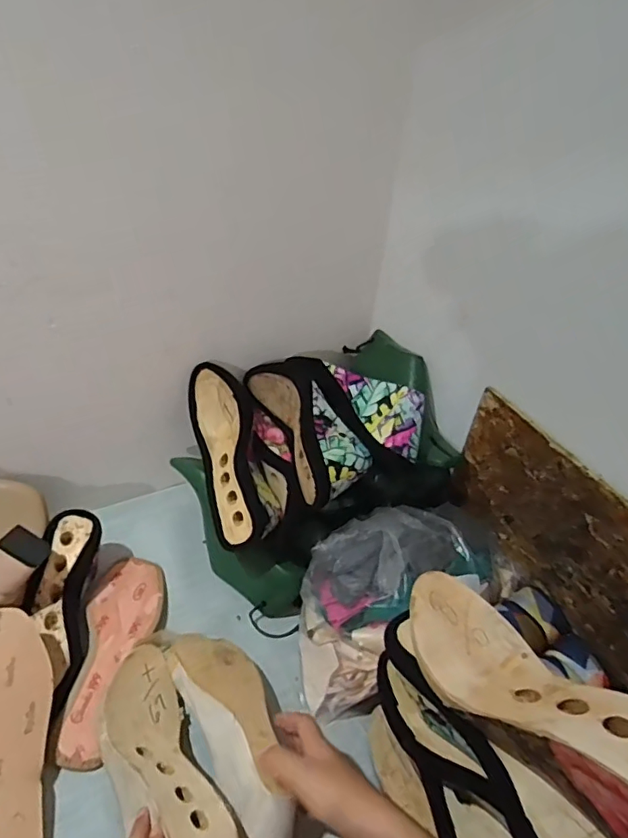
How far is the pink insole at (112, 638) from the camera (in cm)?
60.3
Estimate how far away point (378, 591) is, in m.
0.552
